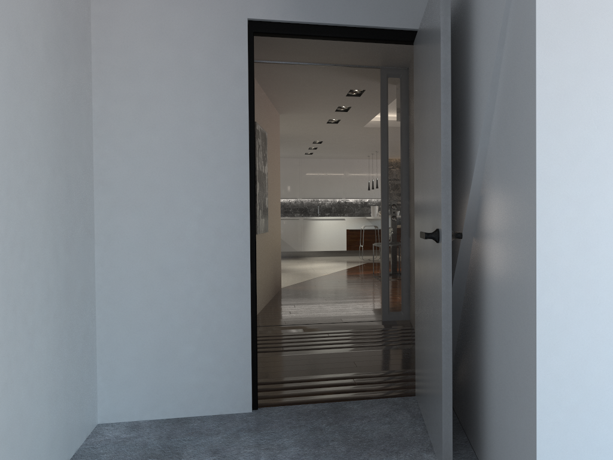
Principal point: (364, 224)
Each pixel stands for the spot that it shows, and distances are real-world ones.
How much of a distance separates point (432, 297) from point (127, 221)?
1584 millimetres

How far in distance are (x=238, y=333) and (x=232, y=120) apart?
1128 millimetres

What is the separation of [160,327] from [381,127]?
312 centimetres

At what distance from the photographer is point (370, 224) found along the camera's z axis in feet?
44.1

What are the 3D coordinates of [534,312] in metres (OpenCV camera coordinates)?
(0.49, 0.26, 1.52)

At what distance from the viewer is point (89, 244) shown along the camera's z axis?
8.44ft

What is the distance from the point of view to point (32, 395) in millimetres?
1919

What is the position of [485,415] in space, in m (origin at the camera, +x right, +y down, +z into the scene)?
(0.49, 0.77, 2.12)

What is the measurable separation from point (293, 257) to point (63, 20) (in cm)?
1099

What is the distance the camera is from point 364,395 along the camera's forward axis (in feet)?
10.1

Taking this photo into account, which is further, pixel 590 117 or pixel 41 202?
pixel 41 202

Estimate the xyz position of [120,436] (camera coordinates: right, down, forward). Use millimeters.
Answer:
(-1171, 1012, 2520)

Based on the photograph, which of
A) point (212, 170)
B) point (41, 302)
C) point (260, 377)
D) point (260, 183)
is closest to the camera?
point (41, 302)

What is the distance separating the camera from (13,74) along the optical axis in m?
1.80

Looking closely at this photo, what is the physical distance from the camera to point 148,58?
269 centimetres

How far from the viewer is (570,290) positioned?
4.95ft

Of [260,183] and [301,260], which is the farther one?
[301,260]

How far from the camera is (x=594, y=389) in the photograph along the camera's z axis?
1516 millimetres

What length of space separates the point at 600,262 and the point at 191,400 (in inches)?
85.5

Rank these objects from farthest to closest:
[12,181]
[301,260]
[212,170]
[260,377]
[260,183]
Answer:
[301,260] → [260,183] → [260,377] → [212,170] → [12,181]

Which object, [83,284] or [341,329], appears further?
[341,329]

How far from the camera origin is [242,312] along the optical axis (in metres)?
2.80

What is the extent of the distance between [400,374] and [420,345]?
2.52 ft
